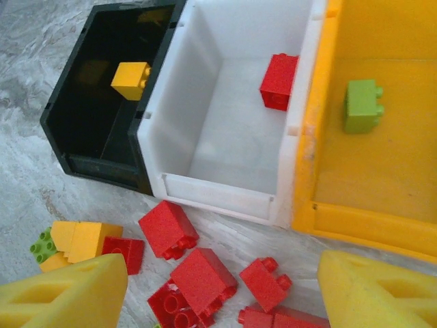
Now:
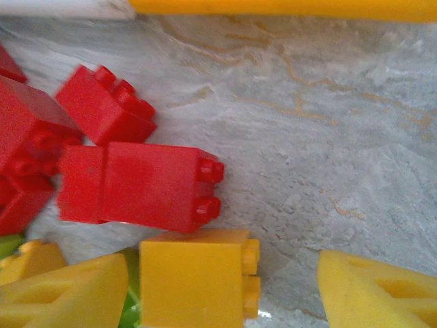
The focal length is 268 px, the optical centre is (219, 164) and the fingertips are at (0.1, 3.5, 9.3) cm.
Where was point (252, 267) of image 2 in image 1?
out of view
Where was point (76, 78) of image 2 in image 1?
[253, 265]
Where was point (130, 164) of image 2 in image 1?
out of view
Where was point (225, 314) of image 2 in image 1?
out of view
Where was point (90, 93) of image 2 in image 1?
[263, 278]
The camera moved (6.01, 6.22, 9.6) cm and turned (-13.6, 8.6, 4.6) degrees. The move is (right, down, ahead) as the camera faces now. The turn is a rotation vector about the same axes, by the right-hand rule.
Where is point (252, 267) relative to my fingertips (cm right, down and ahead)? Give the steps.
Match in image 1: out of view, so can't triangulate
Depth ~ 9.5 cm
Right of the camera = (x - centre x) * depth / focal length = (252 - 219) * 9.5 / 268 = 1.2 cm
Down from the camera = (y - centre y) * depth / focal length = (267 - 164) * 9.5 / 268 = 3.7 cm
Offset = (right, down, depth) - fingertips = (1.2, 3.7, 9.5) - (0.1, 3.5, 9.3) = (1.1, 0.2, 0.2) cm
Would closing now pinch that exact spot? yes
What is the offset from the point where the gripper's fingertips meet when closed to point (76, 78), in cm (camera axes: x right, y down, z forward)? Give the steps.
Match in image 1: (253, 265)
Lens distortion: small
Corrected for the turn = (253, 265) rotated by (13.6, -8.6, -4.6) degrees = (217, 195)
Parallax in x = 217 - 76 = 141 px
Pixels from centre = 217 - 219 = -2 px
Depth = (focal length * move right - pixels from centre * move ahead) / parallax = (268 * 6.01 - (-2) * 9.6) / 141 = (1610.68 - (-19.2)) / 141 = 1629.88 / 141 = 11.6 cm
Right of the camera = (x - centre x) * depth / focal length = (76 - 219) * 11.6 / 268 = -6.2 cm
Down from the camera = (y - centre y) * depth / focal length = (78 - 164) * 11.6 / 268 = -3.7 cm
Offset = (right, down, depth) - fingertips = (-6.2, -3.7, 11.6) - (0.1, 3.5, 9.3) = (-6.3, -7.2, 2.3) cm
Would closing now pinch that exact spot? no
